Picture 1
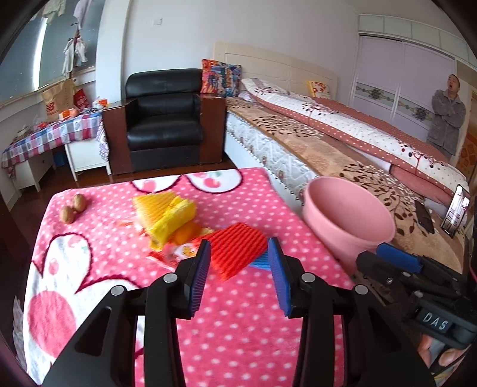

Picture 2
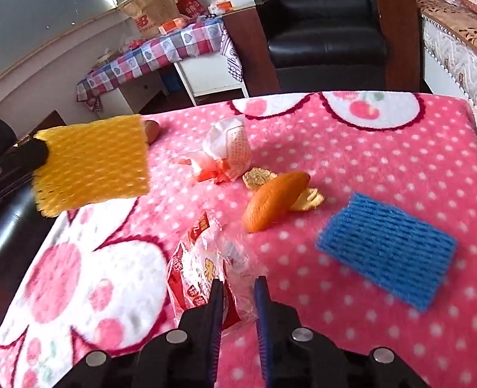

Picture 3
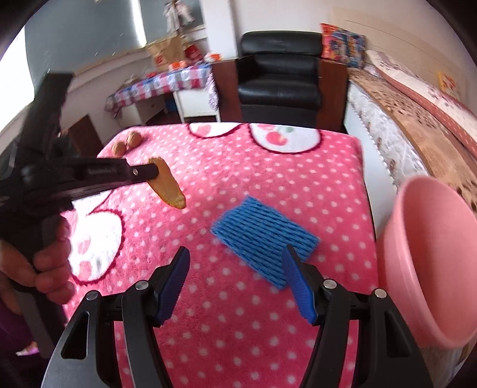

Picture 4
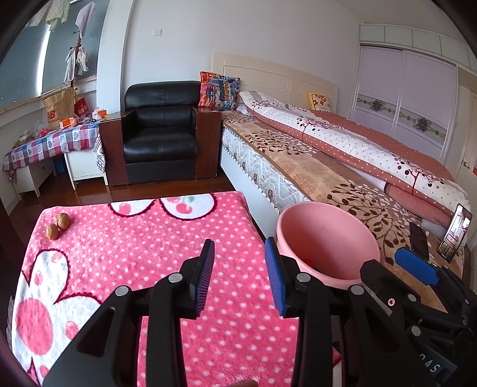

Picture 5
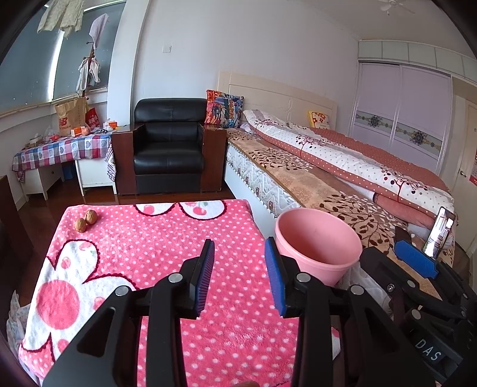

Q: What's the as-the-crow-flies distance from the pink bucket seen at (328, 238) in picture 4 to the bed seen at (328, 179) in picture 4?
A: approx. 23 cm
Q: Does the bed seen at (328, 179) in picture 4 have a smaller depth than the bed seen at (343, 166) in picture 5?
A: yes
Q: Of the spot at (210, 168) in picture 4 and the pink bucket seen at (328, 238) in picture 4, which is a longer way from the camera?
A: the spot at (210, 168) in picture 4
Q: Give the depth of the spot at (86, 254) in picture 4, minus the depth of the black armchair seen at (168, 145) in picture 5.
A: -121 cm
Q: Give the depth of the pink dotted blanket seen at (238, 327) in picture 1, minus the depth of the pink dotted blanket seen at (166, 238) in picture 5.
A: -19 cm
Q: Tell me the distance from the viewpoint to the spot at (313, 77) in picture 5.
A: approx. 195 cm
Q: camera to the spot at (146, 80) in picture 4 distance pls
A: approx. 139 cm
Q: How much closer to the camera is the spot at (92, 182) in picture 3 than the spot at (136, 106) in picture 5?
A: 138 cm
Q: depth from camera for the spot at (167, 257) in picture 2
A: approx. 21 cm
